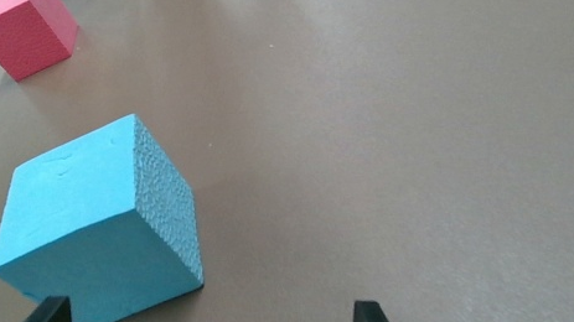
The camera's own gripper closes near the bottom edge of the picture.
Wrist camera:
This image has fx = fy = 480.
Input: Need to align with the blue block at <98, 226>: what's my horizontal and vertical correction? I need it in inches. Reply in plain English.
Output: Lining the jaws up with the blue block at <98, 226> requires a translation of 1.7 in left and 1.0 in up.
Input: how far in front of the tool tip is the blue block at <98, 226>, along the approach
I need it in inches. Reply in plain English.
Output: For the fingertips to be even with the blue block at <98, 226>, the arm must advance 0.5 in.
